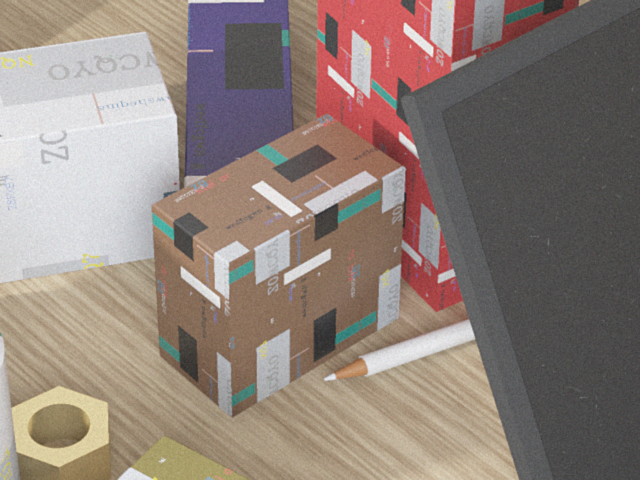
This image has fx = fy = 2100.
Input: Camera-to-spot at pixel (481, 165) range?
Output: about 730 mm
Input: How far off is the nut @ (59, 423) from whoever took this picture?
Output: about 843 mm
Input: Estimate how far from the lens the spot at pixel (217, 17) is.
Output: about 1008 mm
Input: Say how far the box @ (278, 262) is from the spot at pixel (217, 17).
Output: about 219 mm
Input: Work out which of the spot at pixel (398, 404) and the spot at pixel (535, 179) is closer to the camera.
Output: the spot at pixel (535, 179)
